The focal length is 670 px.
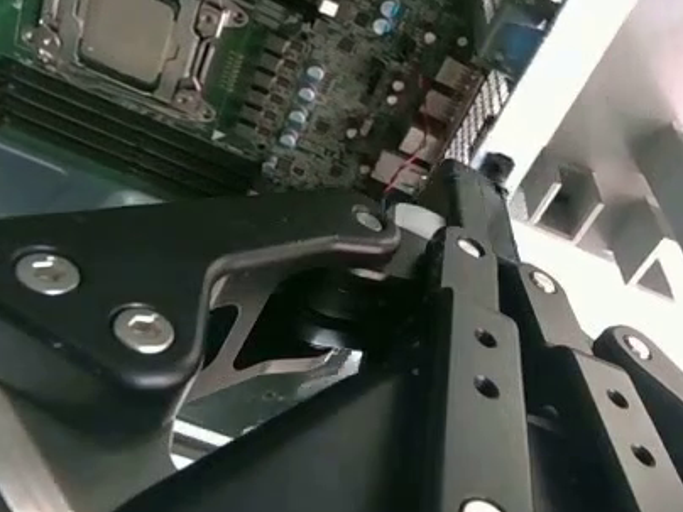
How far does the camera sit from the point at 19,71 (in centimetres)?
36.4

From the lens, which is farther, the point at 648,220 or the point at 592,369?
the point at 648,220

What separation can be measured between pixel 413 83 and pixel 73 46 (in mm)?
173

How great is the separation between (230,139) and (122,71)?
0.063m

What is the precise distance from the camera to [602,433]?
0.085m

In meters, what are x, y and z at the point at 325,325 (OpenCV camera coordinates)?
(-0.002, 0.012, 0.115)

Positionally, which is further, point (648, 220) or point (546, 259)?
point (546, 259)

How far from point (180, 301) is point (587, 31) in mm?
138

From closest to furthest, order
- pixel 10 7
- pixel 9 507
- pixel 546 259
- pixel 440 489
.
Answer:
pixel 440 489 < pixel 9 507 < pixel 10 7 < pixel 546 259

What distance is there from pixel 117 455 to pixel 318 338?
0.045 metres

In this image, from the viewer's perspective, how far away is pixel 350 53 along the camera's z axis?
0.336m

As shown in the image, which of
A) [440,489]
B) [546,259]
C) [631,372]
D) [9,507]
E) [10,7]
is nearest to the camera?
[440,489]

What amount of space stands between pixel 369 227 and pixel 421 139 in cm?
22.0

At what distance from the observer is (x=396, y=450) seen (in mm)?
80

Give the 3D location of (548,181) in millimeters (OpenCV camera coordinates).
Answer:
(109, -39, 342)

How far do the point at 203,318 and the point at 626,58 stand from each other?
314 millimetres

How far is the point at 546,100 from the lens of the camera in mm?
183

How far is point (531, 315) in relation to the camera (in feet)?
0.379

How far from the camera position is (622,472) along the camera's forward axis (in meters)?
0.078

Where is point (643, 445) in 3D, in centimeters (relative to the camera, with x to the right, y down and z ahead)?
(4.0, 2.5, 8.5)

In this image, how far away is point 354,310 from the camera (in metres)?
0.115

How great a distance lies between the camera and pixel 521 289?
0.123 m
